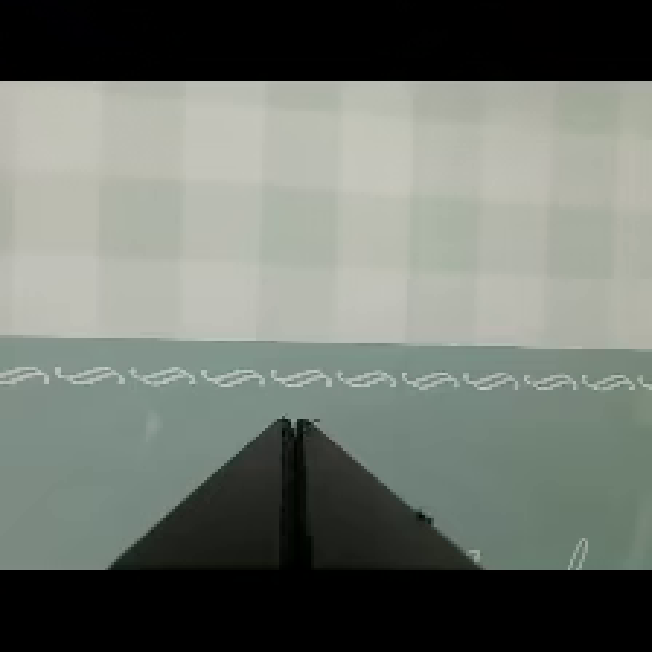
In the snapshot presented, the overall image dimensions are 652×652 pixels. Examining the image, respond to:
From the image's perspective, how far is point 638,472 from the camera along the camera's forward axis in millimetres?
402

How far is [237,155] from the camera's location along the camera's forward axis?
355 millimetres

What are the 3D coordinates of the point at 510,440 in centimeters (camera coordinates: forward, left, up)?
(38.7, -11.5, -5.7)

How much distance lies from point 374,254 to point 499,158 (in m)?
0.088

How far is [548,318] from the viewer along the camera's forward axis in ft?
1.275

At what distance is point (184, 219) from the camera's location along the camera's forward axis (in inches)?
13.85

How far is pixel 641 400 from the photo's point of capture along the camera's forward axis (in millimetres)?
401

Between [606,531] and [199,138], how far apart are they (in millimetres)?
312

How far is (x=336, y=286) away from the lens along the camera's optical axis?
366mm

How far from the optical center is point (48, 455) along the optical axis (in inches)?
13.53

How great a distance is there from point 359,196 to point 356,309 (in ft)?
0.196

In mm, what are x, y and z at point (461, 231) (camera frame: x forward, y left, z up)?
(378, -85, 57)

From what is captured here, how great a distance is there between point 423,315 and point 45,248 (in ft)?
0.643

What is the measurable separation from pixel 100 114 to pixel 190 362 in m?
0.130

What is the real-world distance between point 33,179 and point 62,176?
0.014 m

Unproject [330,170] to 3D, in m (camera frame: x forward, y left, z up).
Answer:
(0.364, -0.014, 0.087)

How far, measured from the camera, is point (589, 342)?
39.4cm

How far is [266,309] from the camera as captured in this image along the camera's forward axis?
1.182ft
